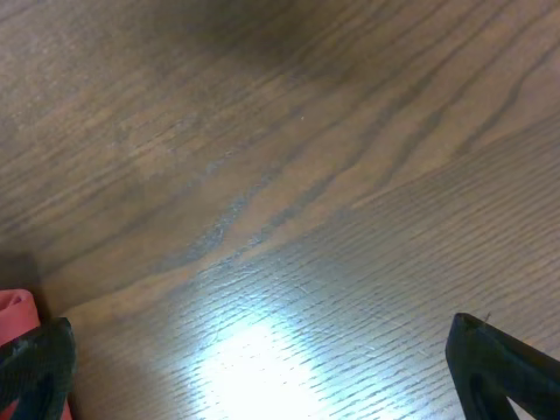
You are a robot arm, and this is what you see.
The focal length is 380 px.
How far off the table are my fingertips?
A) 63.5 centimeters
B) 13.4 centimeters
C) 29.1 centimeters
B
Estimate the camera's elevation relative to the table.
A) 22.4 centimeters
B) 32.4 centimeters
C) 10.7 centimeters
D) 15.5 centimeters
A
